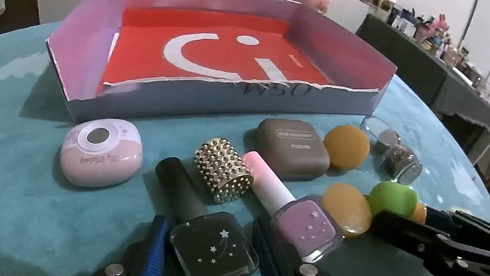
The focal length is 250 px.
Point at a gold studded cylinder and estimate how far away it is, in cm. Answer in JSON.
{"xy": [223, 170], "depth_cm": 13.4}
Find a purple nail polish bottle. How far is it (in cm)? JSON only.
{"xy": [303, 228], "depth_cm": 11.6}
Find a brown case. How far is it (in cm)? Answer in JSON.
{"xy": [291, 148], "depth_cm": 15.7}
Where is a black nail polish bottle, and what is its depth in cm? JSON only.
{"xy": [212, 250], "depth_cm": 10.1}
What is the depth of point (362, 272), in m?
0.12
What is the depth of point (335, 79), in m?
0.29
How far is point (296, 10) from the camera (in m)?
0.34
